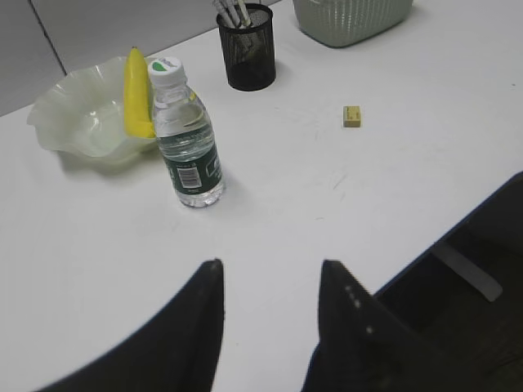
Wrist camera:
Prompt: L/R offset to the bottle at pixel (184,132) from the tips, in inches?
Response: left: 3.1 inches

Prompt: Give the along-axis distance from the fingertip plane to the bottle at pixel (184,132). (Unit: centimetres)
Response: 28.0 centimetres

